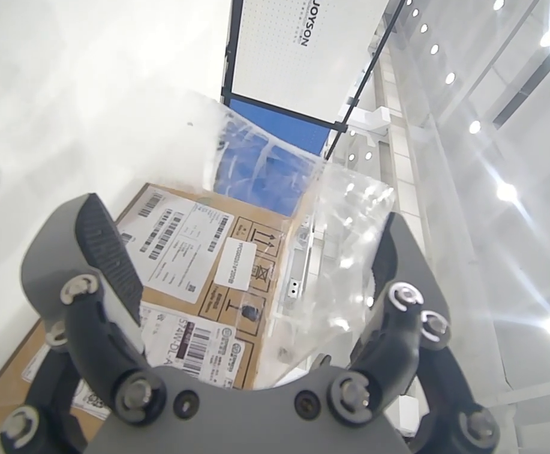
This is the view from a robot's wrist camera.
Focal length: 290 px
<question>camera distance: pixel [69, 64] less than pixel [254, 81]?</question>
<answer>Yes</answer>
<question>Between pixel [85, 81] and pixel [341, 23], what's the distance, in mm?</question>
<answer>2179 mm</answer>
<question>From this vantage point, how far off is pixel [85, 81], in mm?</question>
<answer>155 mm</answer>
